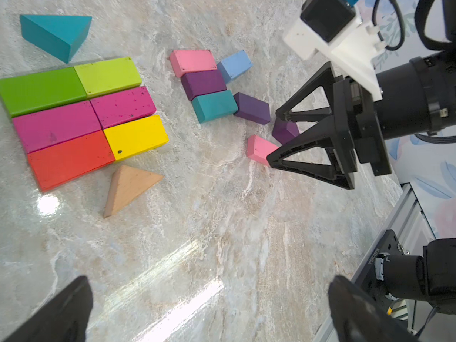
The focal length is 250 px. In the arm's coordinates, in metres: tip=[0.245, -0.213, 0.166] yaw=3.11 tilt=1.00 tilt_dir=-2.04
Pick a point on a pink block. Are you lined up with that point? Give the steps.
Pink block: at (48, 127)
Going straight down, the gripper lands at: (114, 269)
Error right in the image ≈ -0.071 m
Error up in the image ≈ 0.102 m
Image right, in the arm's axes = (cos(yaw), sin(yaw)) = (cos(3.11), sin(3.11)) = (-1.000, 0.032)
Image up, in the arm's axes = (-sin(yaw), cos(yaw)) = (-0.032, -1.000)
Move = error right × image right + error up × image up = -0.071 × (-1.000, 0.032) + 0.102 × (-0.032, -1.000) = (0.068, -0.104) m
Target = tip + move = (0.245, -0.213) + (0.068, -0.104) = (0.313, -0.317) m
Distance to move = √(0.068² + (-0.104)²) = 0.124 m
Lined up (within 0.02 m)? 0.124 ≥ 0.02, so no
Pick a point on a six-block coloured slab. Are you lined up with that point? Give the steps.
Six-block coloured slab: at (60, 163)
Going straight down, the gripper lands at: (114, 269)
Error right in the image ≈ -0.057 m
Error up in the image ≈ 0.075 m
Image right, in the arm's axes = (cos(yaw), sin(yaw)) = (cos(3.11), sin(3.11)) = (-1.000, 0.032)
Image up, in the arm's axes = (-sin(yaw), cos(yaw)) = (-0.032, -1.000)
Move = error right × image right + error up × image up = -0.057 × (-1.000, 0.032) + 0.075 × (-0.032, -1.000) = (0.055, -0.077) m
Target = tip + move = (0.245, -0.213) + (0.055, -0.077) = (0.300, -0.290) m
Distance to move = √(0.055² + (-0.077)²) = 0.095 m
Lined up (within 0.02 m)? 0.095 ≥ 0.02, so no
